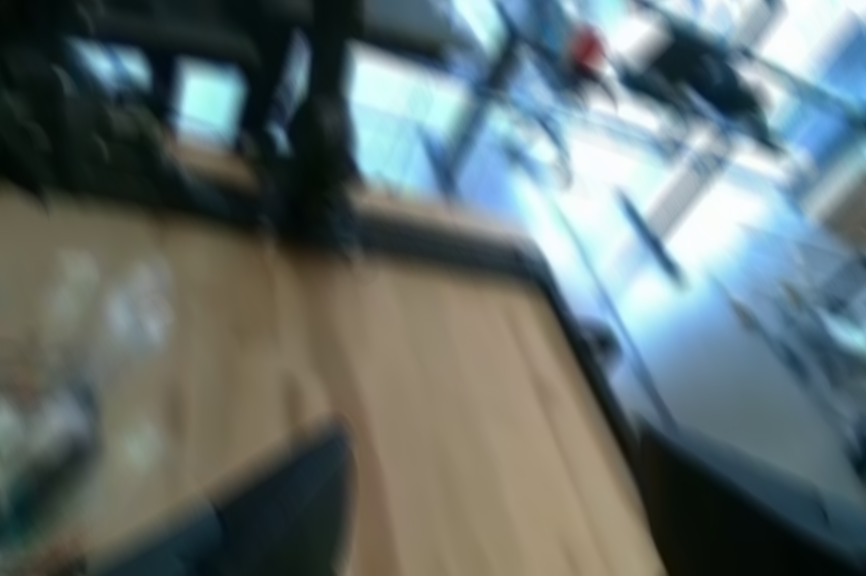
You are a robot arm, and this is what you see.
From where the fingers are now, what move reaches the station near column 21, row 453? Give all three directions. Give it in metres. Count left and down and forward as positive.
[+0.218, +0.100, +0.158]

